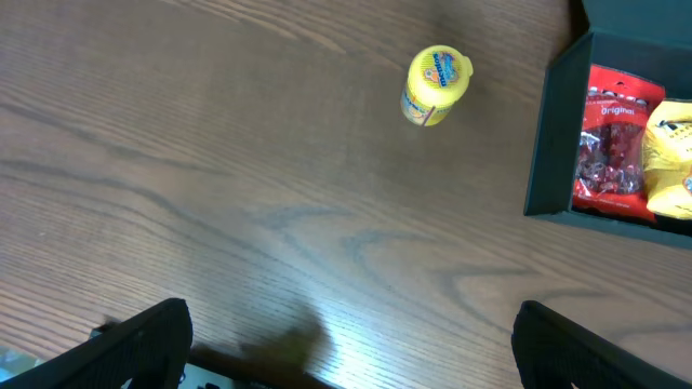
Query: If someone wants to set a spoon beside the yellow crinkled foil snack packet near (666, 149) on the side opposite the gripper, which side, right or left, in the camera's view should they use? Answer in JSON.
Result: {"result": "right"}
Query: When the gripper slides sideways to push the yellow crinkled foil snack packet near (666, 149), which side of the gripper trails, right or left, from the camera's view? Answer in JSON.
Result: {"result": "left"}
